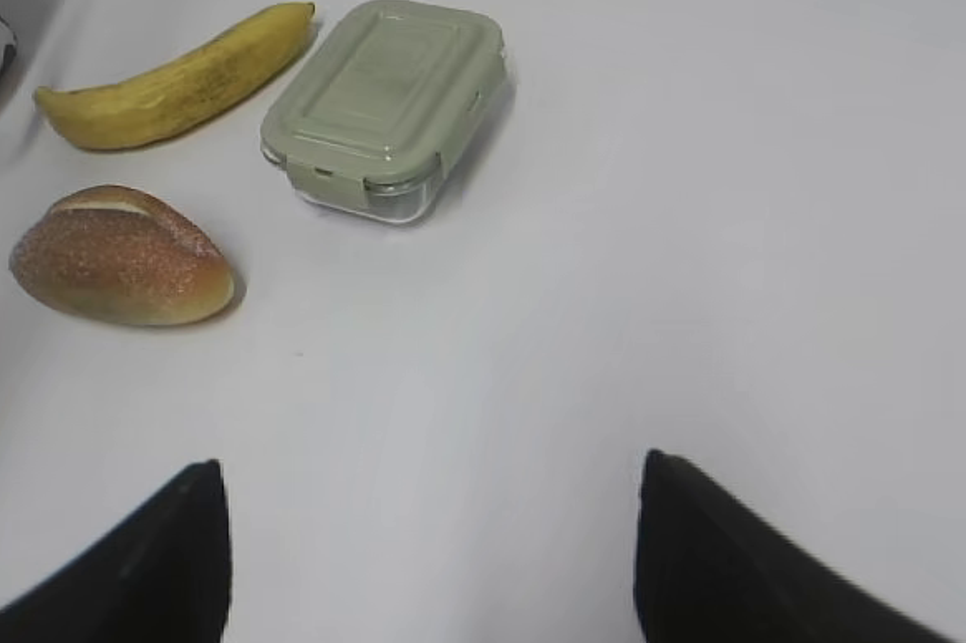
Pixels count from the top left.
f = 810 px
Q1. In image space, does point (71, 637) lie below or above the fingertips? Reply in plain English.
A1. In the picture, point (71, 637) is below the fingertips.

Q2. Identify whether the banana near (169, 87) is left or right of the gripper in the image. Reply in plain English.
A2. Confirmed: left.

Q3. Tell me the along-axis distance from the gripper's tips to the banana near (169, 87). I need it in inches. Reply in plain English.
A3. Still 16.6 inches.

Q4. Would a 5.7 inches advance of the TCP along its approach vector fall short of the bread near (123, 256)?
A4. Yes

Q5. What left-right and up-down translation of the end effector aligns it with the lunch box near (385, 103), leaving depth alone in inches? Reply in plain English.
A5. 0.7 inches to the left and 0.5 inches up, then it's aligned.

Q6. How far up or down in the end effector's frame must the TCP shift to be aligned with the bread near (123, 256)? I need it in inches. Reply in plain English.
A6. The up/down move of the end effector in its own frame that lines it up with the bread near (123, 256) is 1.9 inches down.

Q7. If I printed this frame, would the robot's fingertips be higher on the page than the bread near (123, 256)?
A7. No.

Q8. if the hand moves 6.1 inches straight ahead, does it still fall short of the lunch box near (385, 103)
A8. Yes

